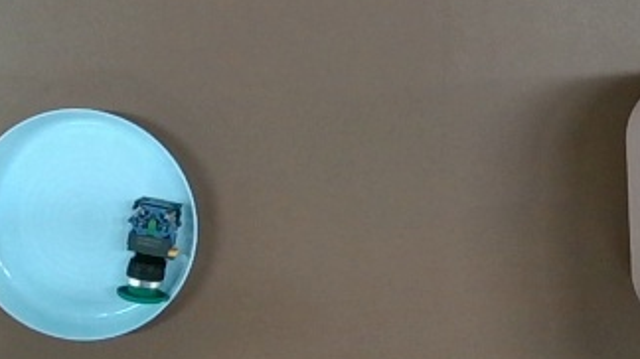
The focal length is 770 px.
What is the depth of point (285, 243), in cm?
61.4
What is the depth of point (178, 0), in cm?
59.8
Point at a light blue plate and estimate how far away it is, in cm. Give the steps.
Location: (54, 190)
Endpoints: (80, 109), (80, 338)
Span in pixels = 338 - 109 = 229 px
Physical span ~ 18.3 cm
Depth = focal length * physical span / span in pixels = 770 * 18.3 / 229 = 61.5 cm
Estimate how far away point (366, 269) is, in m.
0.615
